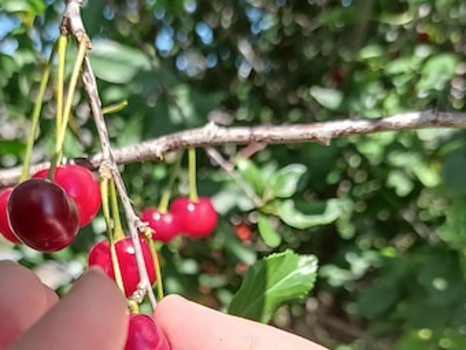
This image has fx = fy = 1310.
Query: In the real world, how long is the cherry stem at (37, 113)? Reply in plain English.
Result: The span of the cherry stem at (37, 113) along its longest direction is 2.9 centimeters.
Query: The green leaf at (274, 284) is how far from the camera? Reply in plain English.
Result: The distance between the lens and the green leaf at (274, 284) is 28.2 centimeters.
